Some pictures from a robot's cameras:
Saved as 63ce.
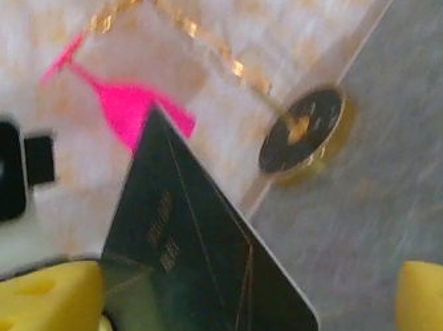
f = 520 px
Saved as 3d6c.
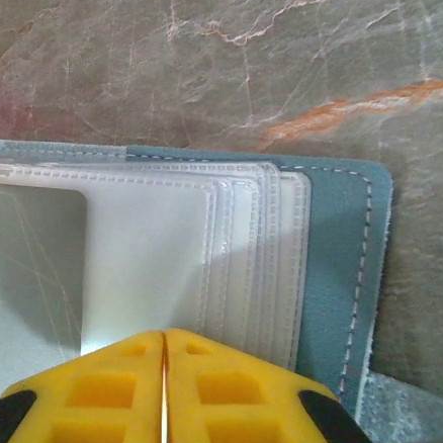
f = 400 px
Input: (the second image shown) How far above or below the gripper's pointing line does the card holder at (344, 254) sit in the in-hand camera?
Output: 2.9 cm up
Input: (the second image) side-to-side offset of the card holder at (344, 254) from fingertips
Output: 3.4 cm right
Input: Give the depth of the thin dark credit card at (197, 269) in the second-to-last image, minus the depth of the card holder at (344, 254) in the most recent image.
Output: 2.0 cm
